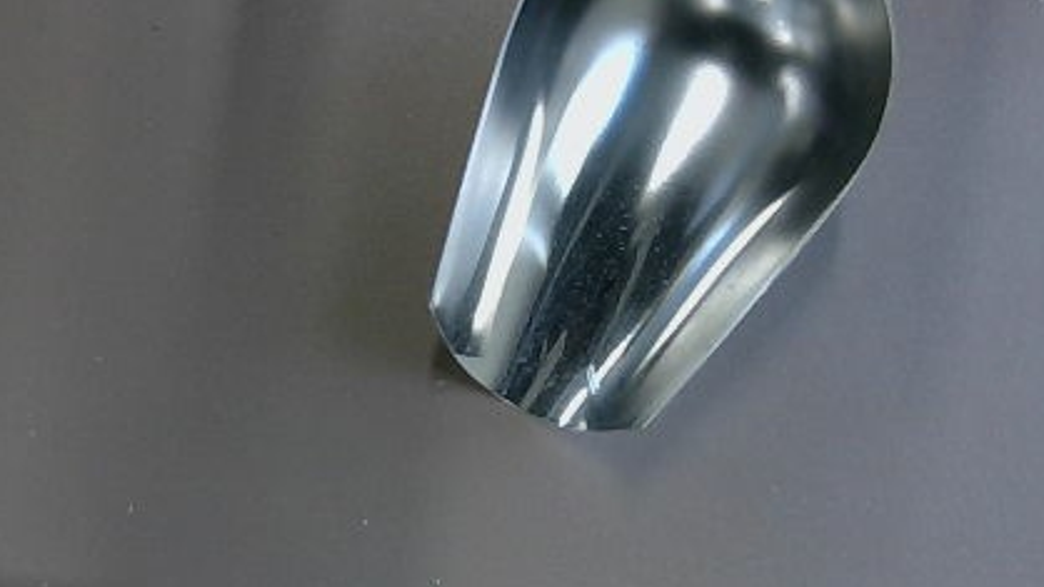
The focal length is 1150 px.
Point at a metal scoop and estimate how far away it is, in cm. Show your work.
Location: (683, 116)
Edges: (511, 32), (856, 164)
Span in pixels = √((856 - 511)² + (164 - 32)²) = 369 px
Physical span ≈ 9.3 cm
Depth = focal length · physical span / span in pixels = 1150 · 9.3 / 369 = 29.0 cm
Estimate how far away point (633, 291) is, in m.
0.306
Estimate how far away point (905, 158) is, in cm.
32.7
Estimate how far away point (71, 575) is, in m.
0.329
